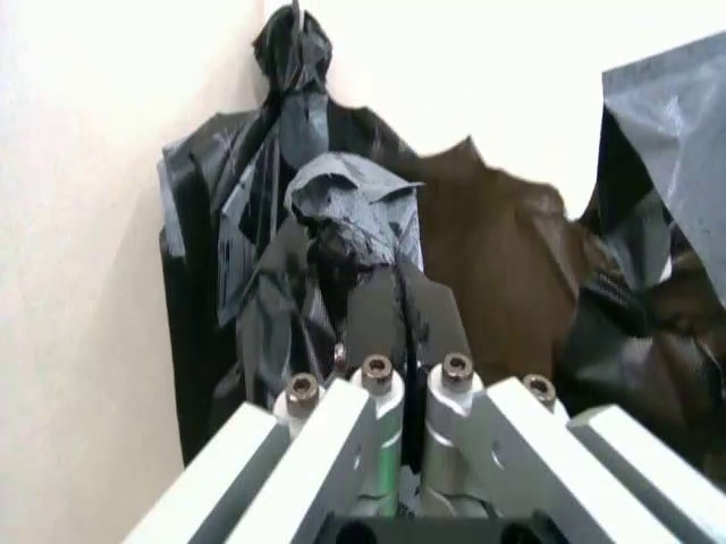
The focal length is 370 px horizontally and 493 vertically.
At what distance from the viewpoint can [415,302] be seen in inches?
4.40

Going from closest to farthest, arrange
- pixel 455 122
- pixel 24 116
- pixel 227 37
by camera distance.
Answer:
pixel 24 116 → pixel 227 37 → pixel 455 122

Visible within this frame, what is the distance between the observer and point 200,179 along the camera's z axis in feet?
0.995

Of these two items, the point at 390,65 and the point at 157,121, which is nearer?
the point at 157,121

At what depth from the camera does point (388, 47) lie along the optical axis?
0.458m

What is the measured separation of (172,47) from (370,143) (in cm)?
21.2

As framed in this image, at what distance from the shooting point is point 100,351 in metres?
0.367

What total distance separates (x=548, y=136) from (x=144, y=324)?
659 mm

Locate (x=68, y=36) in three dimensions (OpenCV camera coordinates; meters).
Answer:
(-0.252, -0.152, 0.305)

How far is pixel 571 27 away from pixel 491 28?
19.0 centimetres

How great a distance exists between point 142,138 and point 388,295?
1.110ft

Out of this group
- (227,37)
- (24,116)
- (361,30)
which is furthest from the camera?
(361,30)

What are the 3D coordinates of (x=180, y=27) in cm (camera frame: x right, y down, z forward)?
(-17.5, -17.8, 34.4)

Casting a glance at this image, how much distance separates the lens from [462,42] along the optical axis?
51.4 cm

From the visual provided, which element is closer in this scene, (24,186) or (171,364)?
(24,186)

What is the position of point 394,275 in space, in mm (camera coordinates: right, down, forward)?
(10, 0, 122)

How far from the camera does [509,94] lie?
1.904 ft

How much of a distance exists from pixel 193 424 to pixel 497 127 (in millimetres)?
529

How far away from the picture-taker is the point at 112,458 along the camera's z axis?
394mm

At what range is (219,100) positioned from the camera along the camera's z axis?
37.4 centimetres

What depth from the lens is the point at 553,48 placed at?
60.4 cm

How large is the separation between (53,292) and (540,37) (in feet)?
2.278

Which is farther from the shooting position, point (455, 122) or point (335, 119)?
point (455, 122)
